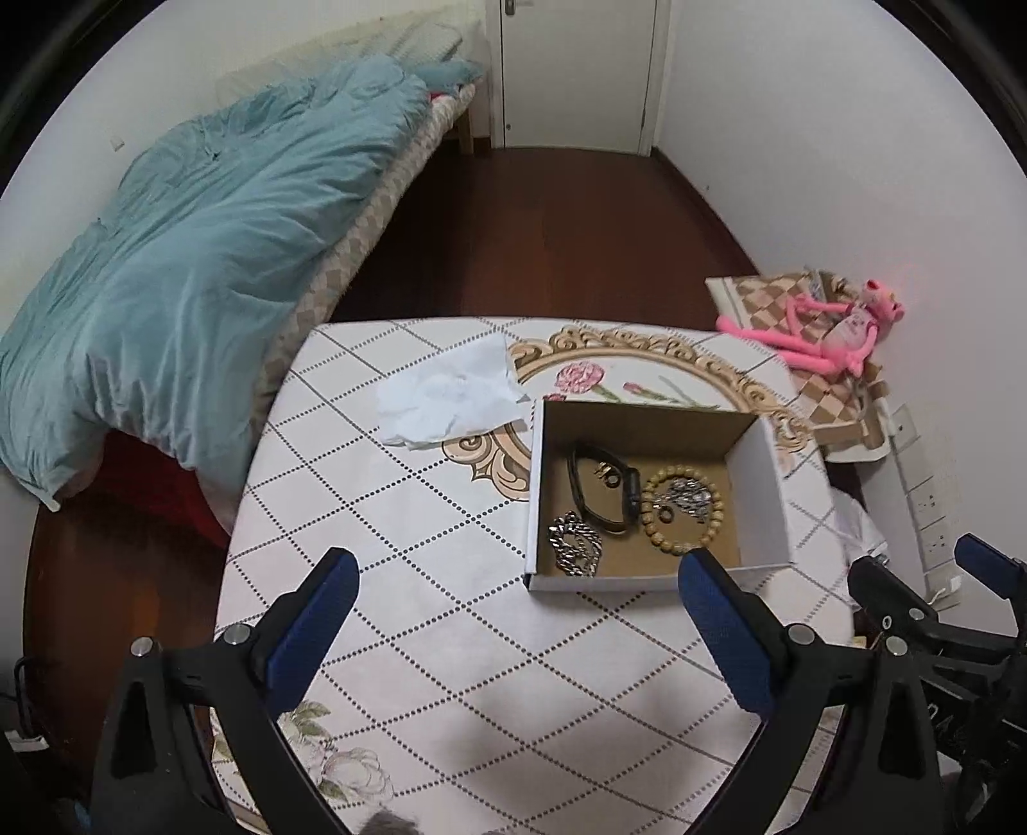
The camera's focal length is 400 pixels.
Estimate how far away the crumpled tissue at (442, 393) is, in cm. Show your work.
True size ≈ 13.0 cm
Endpoints: (377, 406), (516, 379)
Size in the image = √((516 − 377)² + (406 − 379)²) = 142 px
Distance from the camera = focal length × true size / size in the image = 400 × 13.0 / 142 = 36.6 cm
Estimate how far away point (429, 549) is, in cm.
28.5
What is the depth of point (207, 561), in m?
0.679
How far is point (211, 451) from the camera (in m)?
0.282
